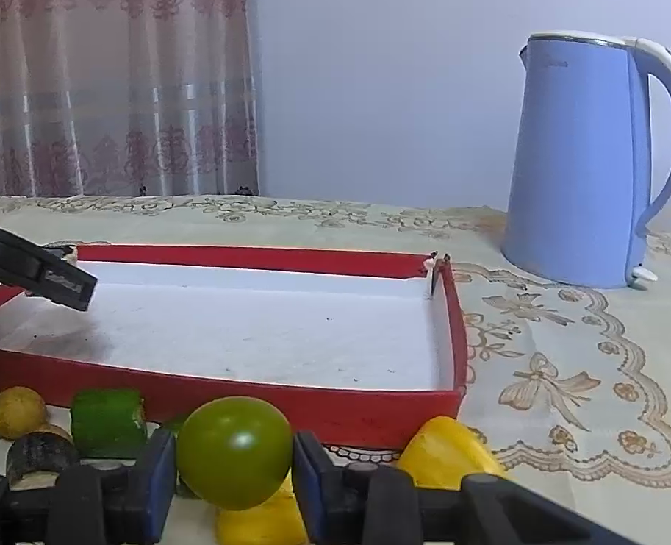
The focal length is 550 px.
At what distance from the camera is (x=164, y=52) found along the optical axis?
1.25m

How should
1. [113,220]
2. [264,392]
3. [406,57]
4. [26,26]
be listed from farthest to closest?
[406,57], [26,26], [113,220], [264,392]

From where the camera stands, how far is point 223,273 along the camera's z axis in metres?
0.42

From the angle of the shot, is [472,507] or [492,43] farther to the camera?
[492,43]

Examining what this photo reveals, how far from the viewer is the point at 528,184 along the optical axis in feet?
1.64

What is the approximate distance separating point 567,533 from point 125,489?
0.07 metres

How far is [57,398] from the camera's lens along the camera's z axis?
0.26 metres

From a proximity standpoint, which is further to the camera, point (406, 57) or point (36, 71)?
point (406, 57)

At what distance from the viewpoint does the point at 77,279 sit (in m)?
0.24

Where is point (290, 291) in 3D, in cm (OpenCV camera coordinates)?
(-3.4, 1.5, 42.0)

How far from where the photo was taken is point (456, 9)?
3.570 feet

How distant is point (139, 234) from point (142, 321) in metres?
0.24

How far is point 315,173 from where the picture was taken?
1.41m

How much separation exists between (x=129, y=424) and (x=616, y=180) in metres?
0.44

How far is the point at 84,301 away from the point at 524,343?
276mm

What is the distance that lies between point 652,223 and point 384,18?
932 millimetres

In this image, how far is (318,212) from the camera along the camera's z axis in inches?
26.79

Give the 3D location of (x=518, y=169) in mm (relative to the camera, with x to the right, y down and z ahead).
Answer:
(183, -101, 515)

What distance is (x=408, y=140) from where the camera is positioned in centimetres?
124.9

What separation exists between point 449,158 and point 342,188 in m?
0.30

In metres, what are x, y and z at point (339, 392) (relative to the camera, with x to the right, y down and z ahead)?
(0.003, 0.052, 0.237)

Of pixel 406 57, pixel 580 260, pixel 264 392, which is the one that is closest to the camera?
pixel 264 392

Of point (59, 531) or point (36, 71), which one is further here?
point (36, 71)
